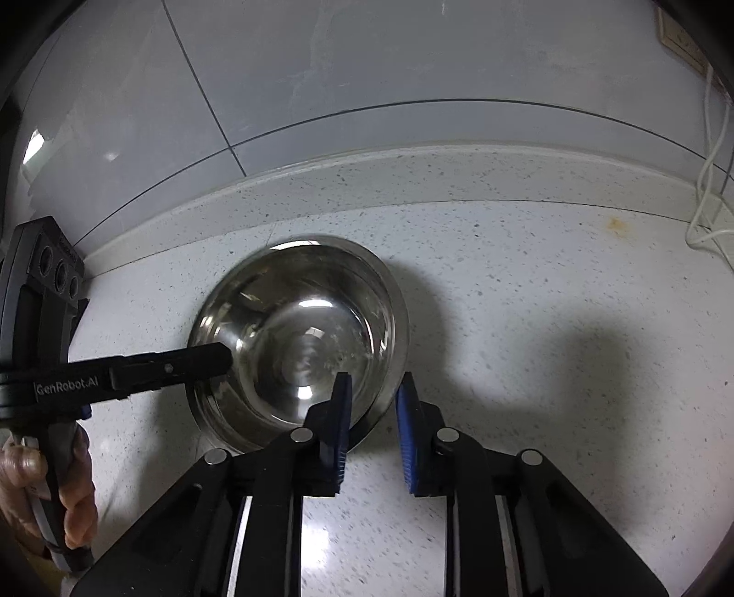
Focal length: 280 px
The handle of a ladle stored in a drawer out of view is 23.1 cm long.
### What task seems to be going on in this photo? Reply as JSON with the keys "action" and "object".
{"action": "grasping or handling with grippers", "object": "shiny metal bowl"}

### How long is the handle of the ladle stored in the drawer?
The ladle's handle is 23.1 cm long.

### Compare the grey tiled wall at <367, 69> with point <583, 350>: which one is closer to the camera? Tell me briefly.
Of the grey tiled wall at <367, 69> and point <583, 350>, the shallower in depth is point <583, 350>.

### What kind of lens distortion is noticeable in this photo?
The image has a wide-angle, fisheye look, with straight lines curving and dark corners.

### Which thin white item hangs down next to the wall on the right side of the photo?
A white cable hangs down next to the wall on the right.

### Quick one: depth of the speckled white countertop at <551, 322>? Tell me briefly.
The depth of the speckled white countertop at <551, 322> is 15.2 cm.

